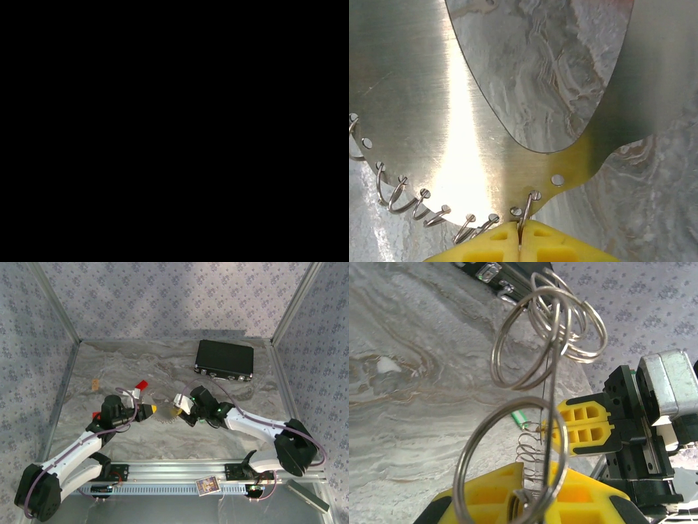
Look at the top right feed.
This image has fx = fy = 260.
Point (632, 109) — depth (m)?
roughly 0.075 m
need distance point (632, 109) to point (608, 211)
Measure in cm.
roughly 14.2 cm
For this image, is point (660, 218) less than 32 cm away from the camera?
yes
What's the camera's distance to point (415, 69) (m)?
roughly 0.079 m
